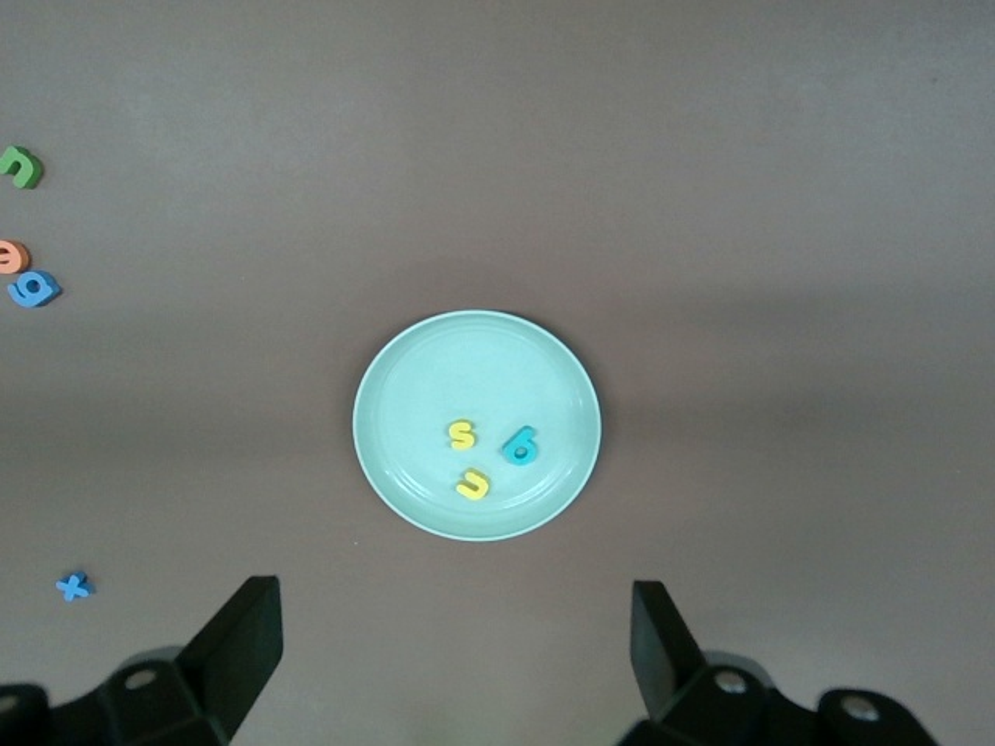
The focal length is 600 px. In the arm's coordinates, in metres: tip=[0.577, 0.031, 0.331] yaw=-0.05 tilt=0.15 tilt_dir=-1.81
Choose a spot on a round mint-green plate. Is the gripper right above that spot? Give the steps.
Round mint-green plate: at (488, 369)
Where the gripper would land: (494, 342)
Error right in the image ≈ -0.005 m
Error up in the image ≈ -0.022 m
Image right, in the arm's axes = (cos(yaw), sin(yaw)) = (cos(-0.05), sin(-0.05)) = (0.999, -0.050)
Image up, in the arm's axes = (-sin(yaw), cos(yaw)) = (0.050, 0.999)
Move = error right × image right + error up × image up = -0.005 × (0.999, -0.050) + (-0.022) × (0.050, 0.999) = (-0.006, -0.022) m
Target = tip + move = (0.577, 0.031) + (-0.006, -0.022) = (0.571, 0.009) m
Distance to move = √((-0.006)² + (-0.022)²) = 0.023 m
Lined up (within 0.02 m)? 0.023 ≥ 0.02, so no
